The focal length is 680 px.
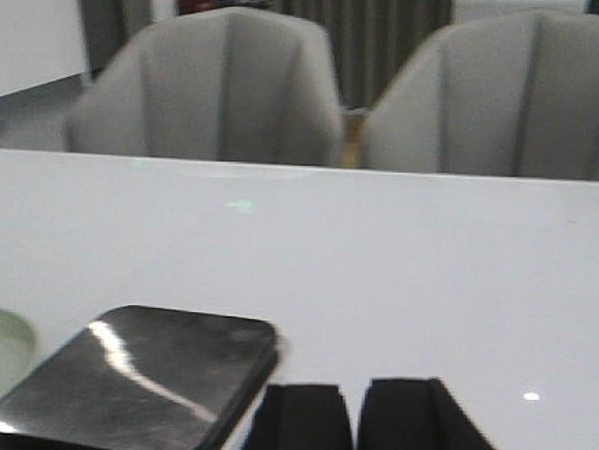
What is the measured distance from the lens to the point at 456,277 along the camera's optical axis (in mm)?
603

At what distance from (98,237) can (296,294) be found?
25.8cm

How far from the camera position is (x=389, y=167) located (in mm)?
1094

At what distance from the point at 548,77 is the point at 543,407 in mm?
761

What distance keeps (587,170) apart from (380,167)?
0.316 m

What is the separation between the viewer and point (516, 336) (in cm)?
51.2

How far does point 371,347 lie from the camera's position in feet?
1.665

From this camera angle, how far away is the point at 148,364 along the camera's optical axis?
439 millimetres

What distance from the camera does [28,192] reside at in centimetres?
88.1

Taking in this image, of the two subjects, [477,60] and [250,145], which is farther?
[250,145]

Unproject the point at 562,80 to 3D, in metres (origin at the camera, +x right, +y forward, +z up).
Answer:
(0.407, 1.053, 0.224)

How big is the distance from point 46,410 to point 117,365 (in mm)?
50

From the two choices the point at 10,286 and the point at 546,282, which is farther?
the point at 10,286

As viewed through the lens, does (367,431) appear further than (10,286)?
No

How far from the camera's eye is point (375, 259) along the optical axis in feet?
2.130

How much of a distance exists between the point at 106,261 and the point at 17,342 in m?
0.171

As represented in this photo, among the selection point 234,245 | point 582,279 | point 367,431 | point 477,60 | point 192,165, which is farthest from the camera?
point 477,60

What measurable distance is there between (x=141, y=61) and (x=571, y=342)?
37.74 inches

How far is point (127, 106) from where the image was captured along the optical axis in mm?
1229

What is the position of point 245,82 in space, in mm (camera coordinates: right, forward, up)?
(-94, 1225, 250)

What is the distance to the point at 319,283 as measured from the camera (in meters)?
0.610

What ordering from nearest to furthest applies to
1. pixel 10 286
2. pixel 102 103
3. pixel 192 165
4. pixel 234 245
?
pixel 10 286, pixel 234 245, pixel 192 165, pixel 102 103

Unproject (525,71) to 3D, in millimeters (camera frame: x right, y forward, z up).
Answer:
(363, 1093, 245)
